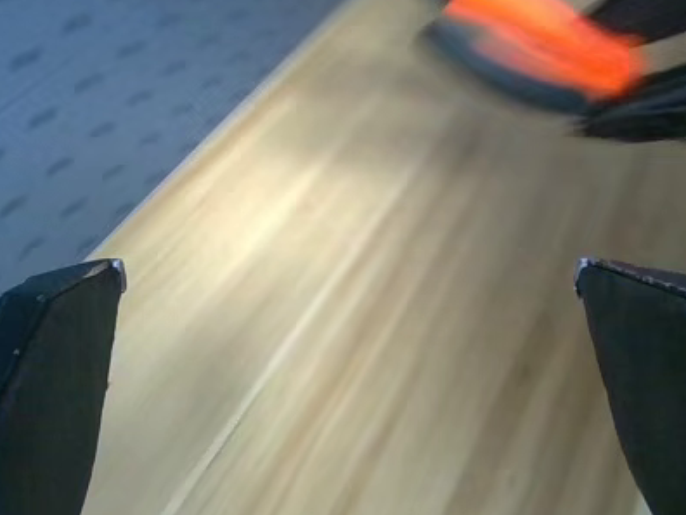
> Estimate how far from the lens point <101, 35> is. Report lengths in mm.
253 mm.
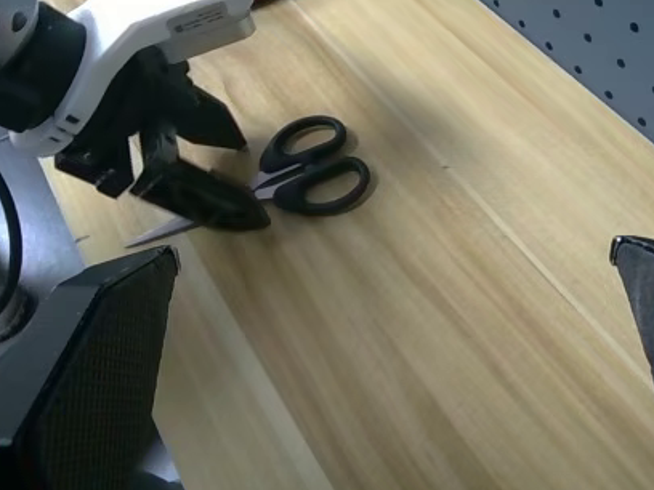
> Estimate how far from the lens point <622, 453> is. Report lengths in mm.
254 mm.
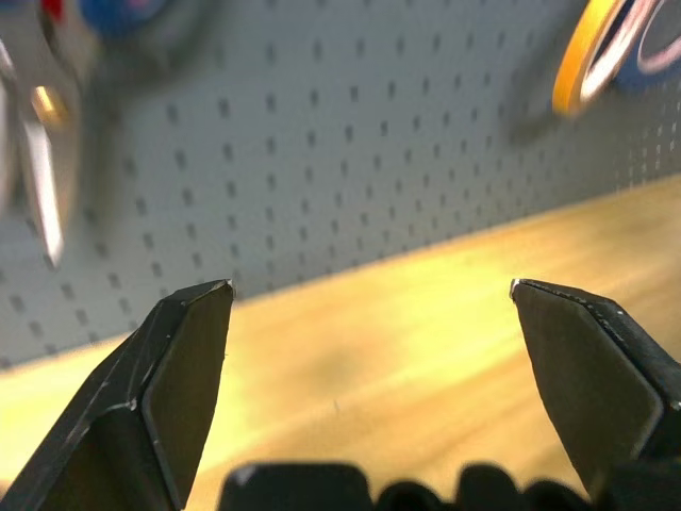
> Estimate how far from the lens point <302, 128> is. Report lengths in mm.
245 mm.
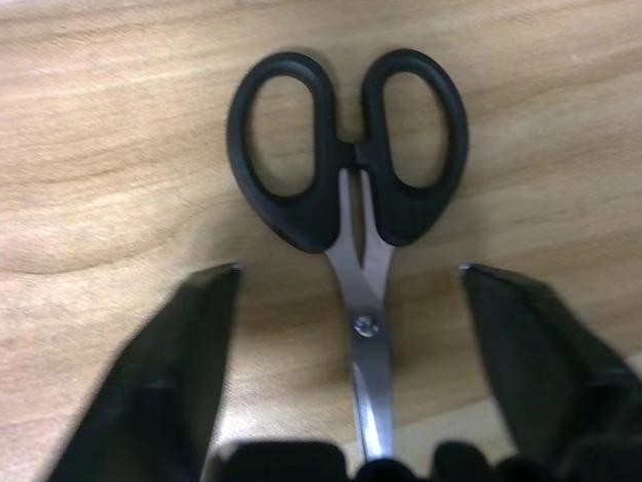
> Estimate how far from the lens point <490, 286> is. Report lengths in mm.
95 mm.
